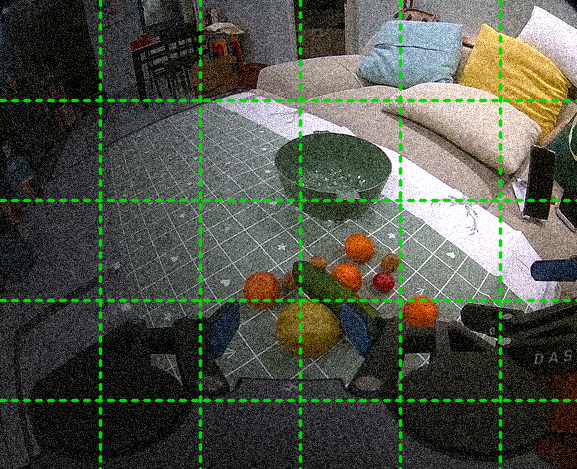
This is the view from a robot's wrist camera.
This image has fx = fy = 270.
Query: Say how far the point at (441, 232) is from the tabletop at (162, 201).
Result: 53.9 centimetres
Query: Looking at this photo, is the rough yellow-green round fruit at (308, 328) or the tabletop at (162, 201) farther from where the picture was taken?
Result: The tabletop
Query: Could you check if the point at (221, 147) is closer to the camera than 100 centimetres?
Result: Yes
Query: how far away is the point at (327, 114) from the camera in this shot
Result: 75.7 centimetres
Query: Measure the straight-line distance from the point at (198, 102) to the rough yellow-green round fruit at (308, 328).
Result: 257.1 centimetres
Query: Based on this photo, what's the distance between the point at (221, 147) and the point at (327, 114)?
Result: 34.4 centimetres
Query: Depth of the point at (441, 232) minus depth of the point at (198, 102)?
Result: -181.4 centimetres
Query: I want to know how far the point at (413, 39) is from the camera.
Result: 82.5 centimetres
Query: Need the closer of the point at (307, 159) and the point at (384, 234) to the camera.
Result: The point at (384, 234)
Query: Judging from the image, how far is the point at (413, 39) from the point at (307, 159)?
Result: 92.4 centimetres
